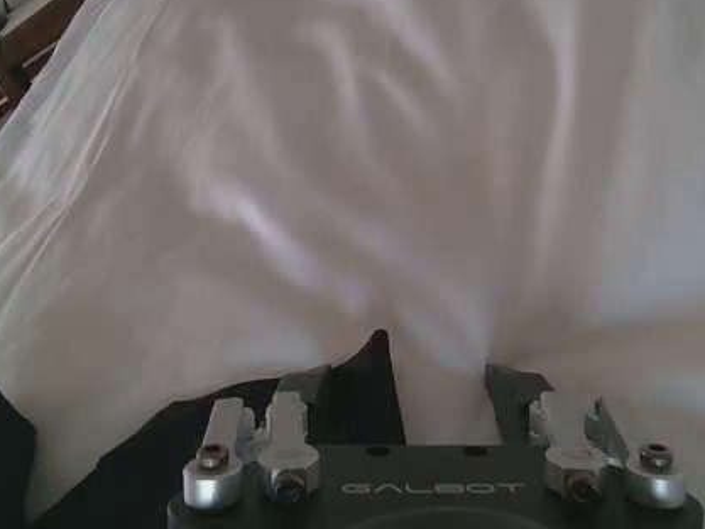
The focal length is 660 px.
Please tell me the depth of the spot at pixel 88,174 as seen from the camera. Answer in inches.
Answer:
approximately 15.8 inches
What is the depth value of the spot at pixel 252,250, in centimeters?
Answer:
approximately 26.2 centimeters
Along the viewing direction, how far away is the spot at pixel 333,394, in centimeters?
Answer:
approximately 19.1 centimeters
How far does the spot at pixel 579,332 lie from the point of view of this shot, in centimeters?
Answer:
approximately 16.8 centimeters
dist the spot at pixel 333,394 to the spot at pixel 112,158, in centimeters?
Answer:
approximately 27.2 centimeters
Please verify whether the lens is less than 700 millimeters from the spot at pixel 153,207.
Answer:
yes
